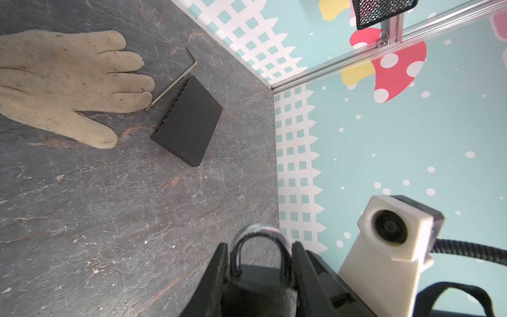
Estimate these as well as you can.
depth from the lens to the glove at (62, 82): 23 centimeters
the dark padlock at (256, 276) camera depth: 8 centimeters
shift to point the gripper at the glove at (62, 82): 25 centimeters to the left, 6 centimeters up
